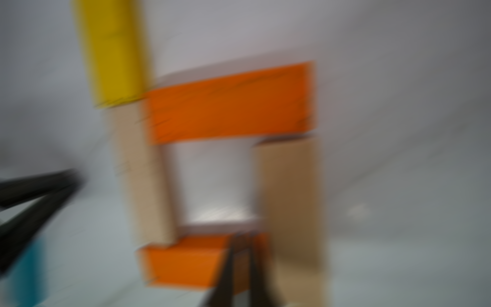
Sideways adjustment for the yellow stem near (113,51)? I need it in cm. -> 7.3 cm left
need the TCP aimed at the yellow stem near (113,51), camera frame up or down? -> up
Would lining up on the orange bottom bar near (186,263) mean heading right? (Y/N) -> N
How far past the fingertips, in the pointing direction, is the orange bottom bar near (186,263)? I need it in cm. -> 0.8 cm
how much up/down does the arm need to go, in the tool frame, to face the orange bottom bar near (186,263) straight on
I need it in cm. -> 2.9 cm down
